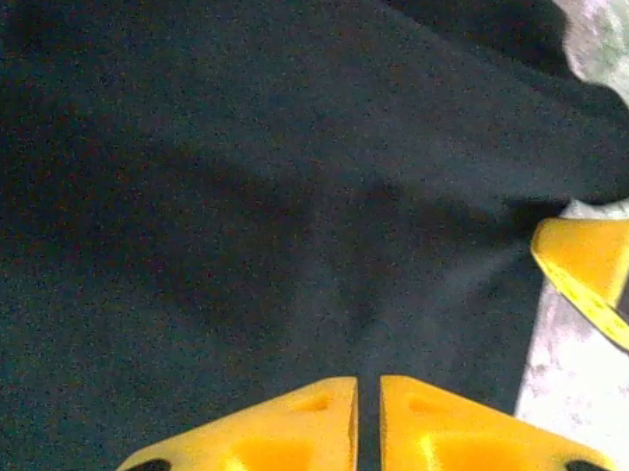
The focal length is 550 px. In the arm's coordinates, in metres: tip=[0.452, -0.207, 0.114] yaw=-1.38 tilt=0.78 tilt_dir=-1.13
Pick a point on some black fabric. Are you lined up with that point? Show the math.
Black fabric: at (224, 172)
Going straight down, the gripper lands at: (146, 261)
Gap right in the image ≈ 0.027 m
Gap up in the image ≈ 0.022 m
Image right, in the arm's axes = (cos(yaw), sin(yaw)) = (cos(-1.38), sin(-1.38)) = (0.190, -0.982)
Image up, in the arm's axes = (-sin(yaw), cos(yaw)) = (0.982, 0.190)
Move = gap right × image right + gap up × image up = 0.027 × (0.190, -0.982) + 0.022 × (0.982, 0.190) = (0.027, -0.022) m
New position = tip + move = (0.452, -0.207) + (0.027, -0.022) = (0.479, -0.229) m
Distance to move = √(0.027² + (-0.022)²) = 0.035 m
Lined up (within 0.02 m)? 0.035 ≥ 0.02, so no
